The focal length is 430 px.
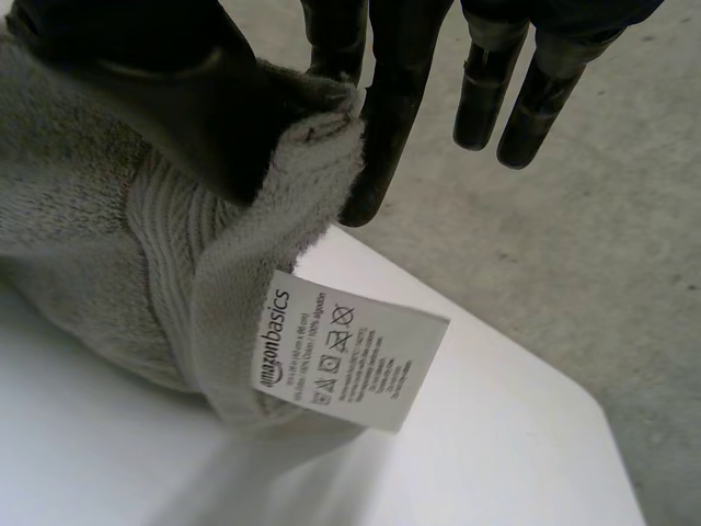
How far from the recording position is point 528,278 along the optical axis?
0.67 meters

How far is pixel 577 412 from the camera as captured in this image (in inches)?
23.00

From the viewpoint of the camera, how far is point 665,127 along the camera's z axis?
0.56 meters

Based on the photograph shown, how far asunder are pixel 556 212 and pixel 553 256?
0.07 m

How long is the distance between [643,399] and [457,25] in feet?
2.05

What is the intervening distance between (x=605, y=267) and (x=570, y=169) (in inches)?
6.06

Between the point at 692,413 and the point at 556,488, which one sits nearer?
the point at 556,488

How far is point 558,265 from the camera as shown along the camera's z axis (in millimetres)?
650

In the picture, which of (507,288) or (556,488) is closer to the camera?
(556,488)

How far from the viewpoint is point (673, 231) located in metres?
0.59

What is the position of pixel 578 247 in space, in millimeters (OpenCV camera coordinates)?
(343, -18, 635)

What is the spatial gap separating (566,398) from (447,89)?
0.48m

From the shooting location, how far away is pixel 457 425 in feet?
1.40

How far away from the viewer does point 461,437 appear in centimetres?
41.4

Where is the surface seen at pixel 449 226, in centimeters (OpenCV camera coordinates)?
(16.5, -5.3, 69.3)

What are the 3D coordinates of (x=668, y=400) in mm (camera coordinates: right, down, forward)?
(481, 211, 638)

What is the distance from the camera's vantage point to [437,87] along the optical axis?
652 mm

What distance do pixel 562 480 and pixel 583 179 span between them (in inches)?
15.81

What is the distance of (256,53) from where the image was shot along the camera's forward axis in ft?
2.43

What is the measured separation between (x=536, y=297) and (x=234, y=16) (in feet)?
2.25

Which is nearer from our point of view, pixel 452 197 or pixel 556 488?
pixel 556 488
